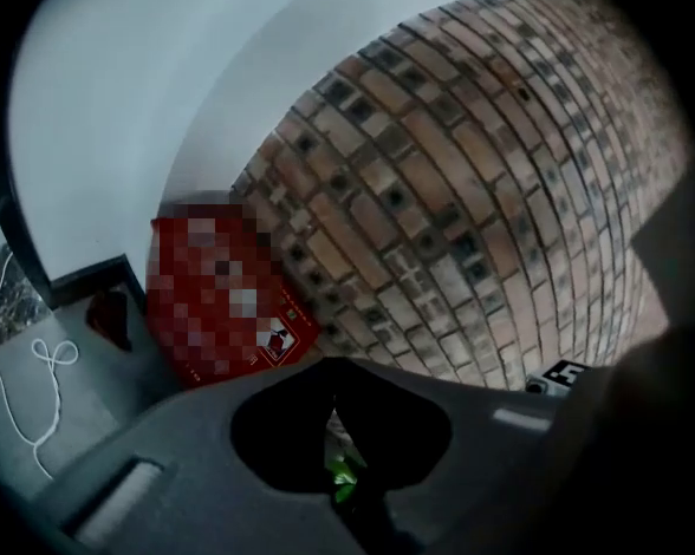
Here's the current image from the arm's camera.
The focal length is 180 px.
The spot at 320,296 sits 42.6 centimeters from the camera.
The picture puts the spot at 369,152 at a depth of 28.4 centimeters.
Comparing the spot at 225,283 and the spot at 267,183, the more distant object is the spot at 267,183.
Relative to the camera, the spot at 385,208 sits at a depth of 31.7 centimeters.
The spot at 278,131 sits 30.0 centimeters from the camera.
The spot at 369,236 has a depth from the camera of 34.4 centimeters.
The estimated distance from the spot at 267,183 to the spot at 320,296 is 29.3 centimeters.
